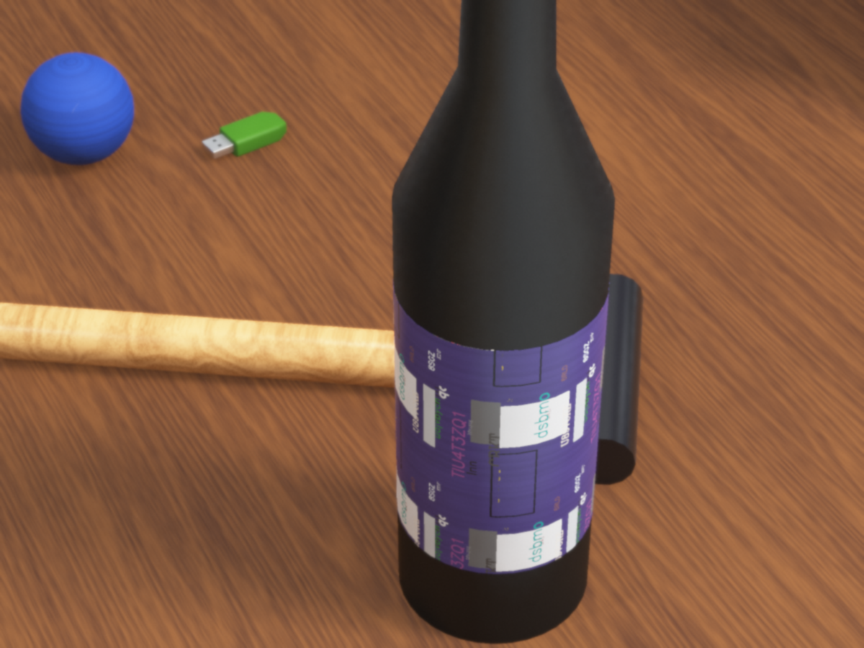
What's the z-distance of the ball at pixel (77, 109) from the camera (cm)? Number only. 95.2
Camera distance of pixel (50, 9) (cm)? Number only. 110.9
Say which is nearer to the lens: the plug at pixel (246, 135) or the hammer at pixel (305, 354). hammer
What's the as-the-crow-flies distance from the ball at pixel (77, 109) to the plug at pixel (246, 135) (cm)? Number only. 9.0
